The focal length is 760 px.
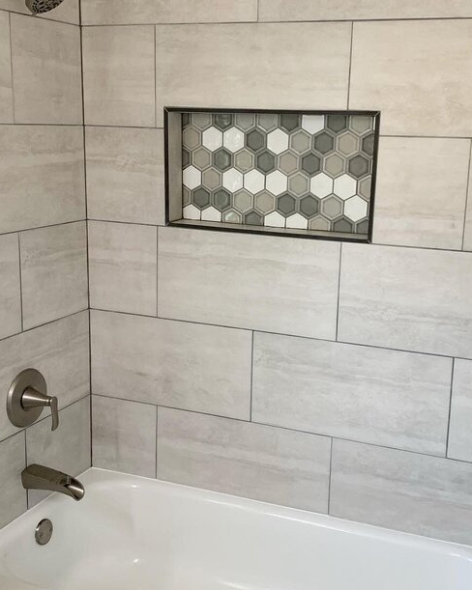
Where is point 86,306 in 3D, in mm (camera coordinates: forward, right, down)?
(2707, -530, 41)

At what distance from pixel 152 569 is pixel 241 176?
139 centimetres

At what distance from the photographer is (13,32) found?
2.21m

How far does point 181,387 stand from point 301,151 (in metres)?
0.90

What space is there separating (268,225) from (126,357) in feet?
2.32

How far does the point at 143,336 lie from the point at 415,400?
37.4 inches

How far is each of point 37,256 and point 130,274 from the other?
0.34 meters

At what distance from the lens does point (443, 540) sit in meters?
2.37

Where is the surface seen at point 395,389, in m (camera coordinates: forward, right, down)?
(2.32, 0.49, 0.29)

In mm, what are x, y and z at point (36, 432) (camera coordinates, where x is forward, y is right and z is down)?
(2502, -653, 449)

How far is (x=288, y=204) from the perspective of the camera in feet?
7.99

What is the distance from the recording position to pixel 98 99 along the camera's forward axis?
2.54 m

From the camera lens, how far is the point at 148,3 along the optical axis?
240cm

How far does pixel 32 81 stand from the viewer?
2312 millimetres

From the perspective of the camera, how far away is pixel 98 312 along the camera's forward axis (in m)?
2.71

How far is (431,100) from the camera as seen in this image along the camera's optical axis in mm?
2112

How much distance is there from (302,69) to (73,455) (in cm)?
154

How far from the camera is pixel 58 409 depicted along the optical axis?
8.53 feet

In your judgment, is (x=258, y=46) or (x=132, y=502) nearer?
(x=258, y=46)
